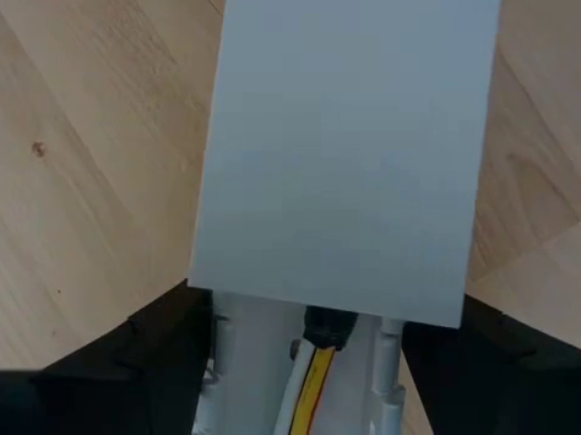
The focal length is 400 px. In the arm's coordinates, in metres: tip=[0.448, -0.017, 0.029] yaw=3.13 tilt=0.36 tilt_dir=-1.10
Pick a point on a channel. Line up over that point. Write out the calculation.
Channel: at (220, 363)
Going straight down, the gripper lands at: (302, 287)
Offset right in the image: about -0.018 m
Offset up in the image: about -0.015 m
Image right, in the arm's axes = (cos(yaw), sin(yaw)) = (cos(3.13), sin(3.13)) = (-1.000, 0.012)
Image up, in the arm's axes = (-sin(yaw), cos(yaw)) = (-0.012, -1.000)
Move = offset right * image right + offset up * image up = -0.018 * (-1.000, 0.012) + (-0.015) * (-0.012, -1.000) = (0.018, 0.015) m
Target = tip + move = (0.448, -0.017) + (0.018, 0.015) = (0.466, -0.002) m
Length of the move = sqrt(0.018^2 + 0.015^2) = 0.023 m
Lined up before the move (within 0.02 m)? 0.023 >= 0.02, so no
